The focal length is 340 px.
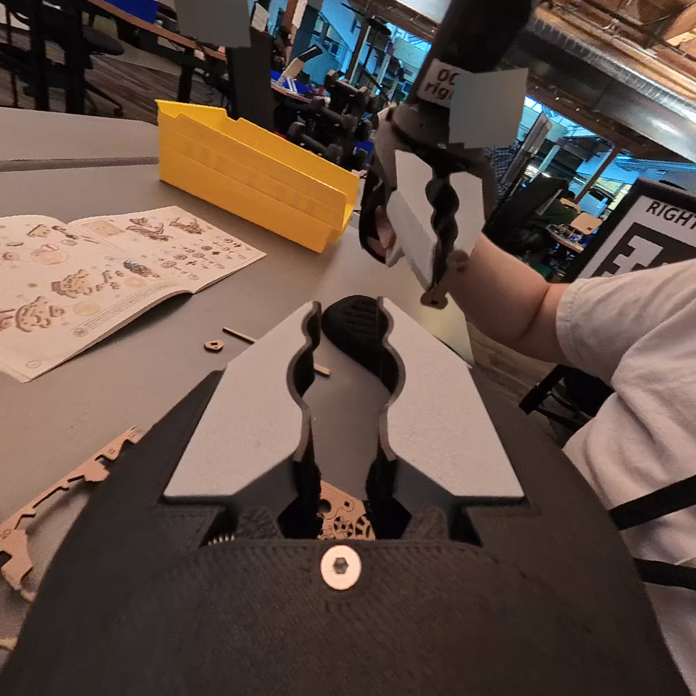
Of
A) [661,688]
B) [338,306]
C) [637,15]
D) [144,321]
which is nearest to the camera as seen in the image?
[661,688]

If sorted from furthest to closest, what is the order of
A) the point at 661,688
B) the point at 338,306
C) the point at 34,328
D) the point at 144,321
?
the point at 338,306 > the point at 144,321 > the point at 34,328 > the point at 661,688

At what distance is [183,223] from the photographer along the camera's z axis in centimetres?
42.4

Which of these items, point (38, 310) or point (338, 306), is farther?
point (338, 306)

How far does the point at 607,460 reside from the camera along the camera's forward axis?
0.281 metres

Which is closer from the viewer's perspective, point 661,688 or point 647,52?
point 661,688

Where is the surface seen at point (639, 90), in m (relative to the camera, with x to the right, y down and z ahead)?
(3.855, -3.434, 4.266)

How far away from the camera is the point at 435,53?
0.684 ft

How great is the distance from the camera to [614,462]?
0.911ft

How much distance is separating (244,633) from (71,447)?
19.5 centimetres

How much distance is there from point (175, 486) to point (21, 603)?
0.137 metres

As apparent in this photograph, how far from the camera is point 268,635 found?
46mm

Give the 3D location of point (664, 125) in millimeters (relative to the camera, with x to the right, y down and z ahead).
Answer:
(4513, -3209, 4626)

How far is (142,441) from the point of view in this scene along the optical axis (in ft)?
0.250

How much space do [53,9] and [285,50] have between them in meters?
4.149

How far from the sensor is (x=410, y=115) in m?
0.231

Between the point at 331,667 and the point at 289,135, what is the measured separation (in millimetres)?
1218

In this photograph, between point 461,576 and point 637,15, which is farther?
point 637,15

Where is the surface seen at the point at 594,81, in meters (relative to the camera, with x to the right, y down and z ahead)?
(3.489, -3.810, 4.570)

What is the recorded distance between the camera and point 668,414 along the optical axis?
0.858 ft

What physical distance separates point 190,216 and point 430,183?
0.366 metres

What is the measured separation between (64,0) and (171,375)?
254.1cm

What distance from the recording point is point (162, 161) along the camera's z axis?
47.9 cm
